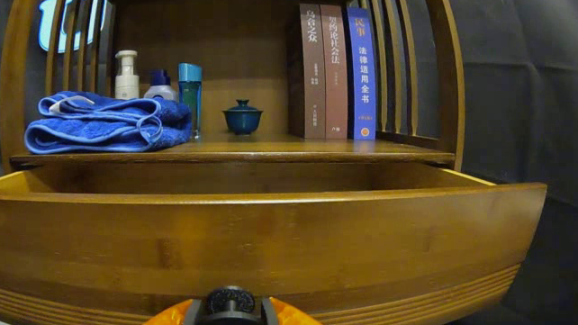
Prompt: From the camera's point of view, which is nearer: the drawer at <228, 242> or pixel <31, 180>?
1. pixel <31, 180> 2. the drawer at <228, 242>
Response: 2.

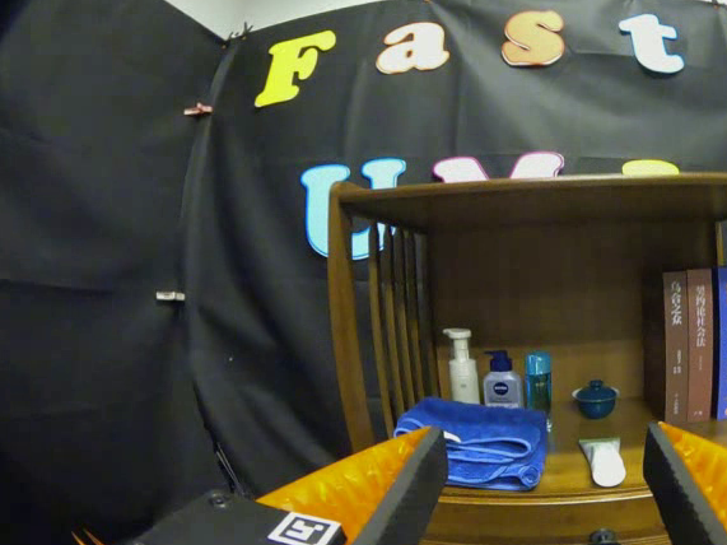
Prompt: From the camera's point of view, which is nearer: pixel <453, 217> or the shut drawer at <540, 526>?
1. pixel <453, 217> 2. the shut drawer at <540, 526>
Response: 2.

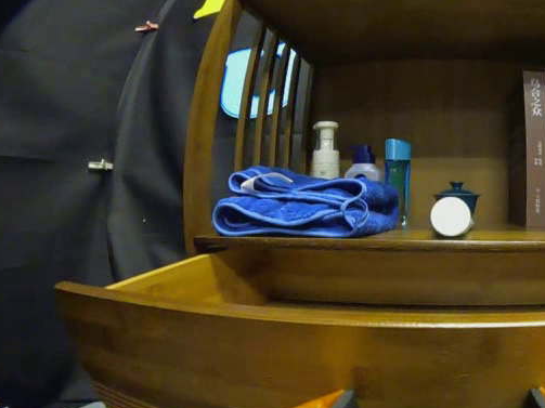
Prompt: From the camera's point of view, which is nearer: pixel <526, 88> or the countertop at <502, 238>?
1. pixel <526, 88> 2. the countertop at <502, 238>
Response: 2.

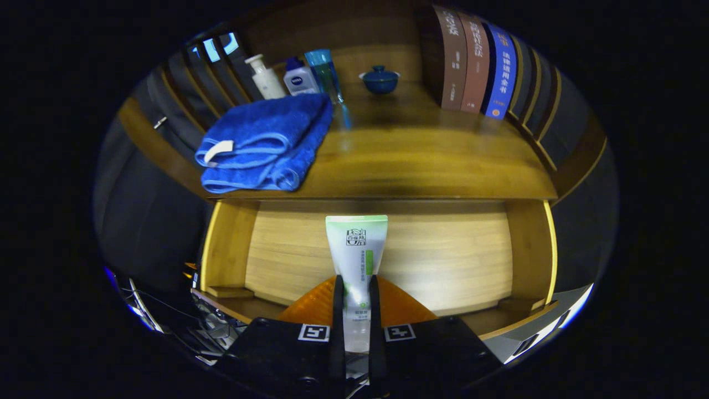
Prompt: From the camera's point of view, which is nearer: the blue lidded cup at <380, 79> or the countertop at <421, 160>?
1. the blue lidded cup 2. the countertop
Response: 2.

